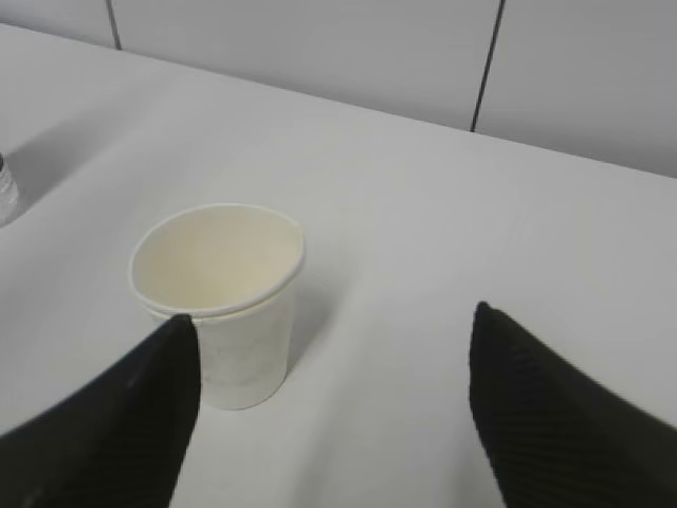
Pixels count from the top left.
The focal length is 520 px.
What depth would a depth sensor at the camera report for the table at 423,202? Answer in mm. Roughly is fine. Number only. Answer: 411
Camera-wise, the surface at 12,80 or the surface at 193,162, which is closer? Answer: surface at 193,162
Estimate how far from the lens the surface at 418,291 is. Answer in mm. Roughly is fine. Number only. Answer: 337
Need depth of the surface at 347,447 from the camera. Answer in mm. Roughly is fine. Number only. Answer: 256
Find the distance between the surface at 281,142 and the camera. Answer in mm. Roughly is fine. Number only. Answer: 470
